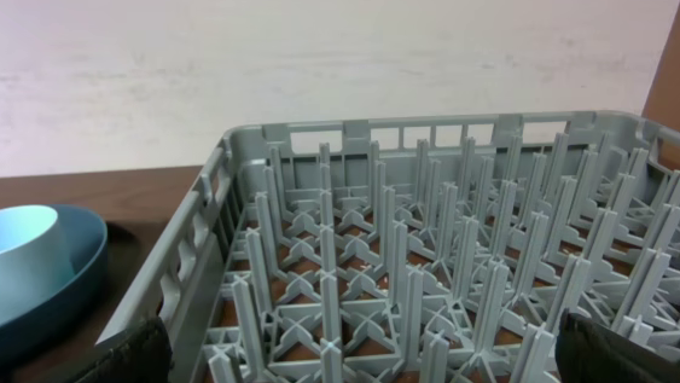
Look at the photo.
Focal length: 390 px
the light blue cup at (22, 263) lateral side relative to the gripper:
Left.
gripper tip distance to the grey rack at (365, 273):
25.3 centimetres.
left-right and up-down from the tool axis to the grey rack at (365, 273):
0.7 centimetres to the right; 12.6 centimetres down.
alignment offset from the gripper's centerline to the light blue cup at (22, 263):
23.7 centimetres to the left; 8.0 centimetres down.
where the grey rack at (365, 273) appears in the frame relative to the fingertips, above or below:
Above.
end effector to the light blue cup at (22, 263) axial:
16.0 centimetres.
